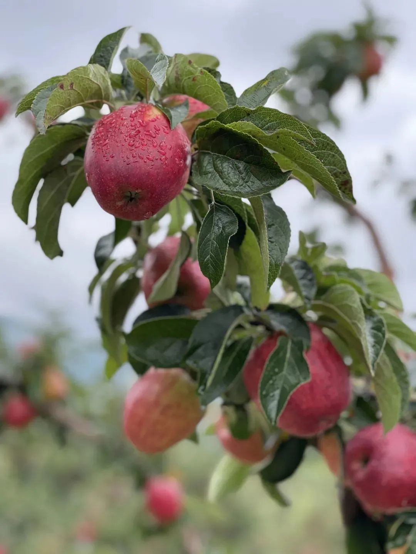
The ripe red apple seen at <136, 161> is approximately 3.0 inches in width.
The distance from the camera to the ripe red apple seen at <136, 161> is 22.7 inches.
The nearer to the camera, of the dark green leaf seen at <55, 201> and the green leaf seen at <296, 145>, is the green leaf.
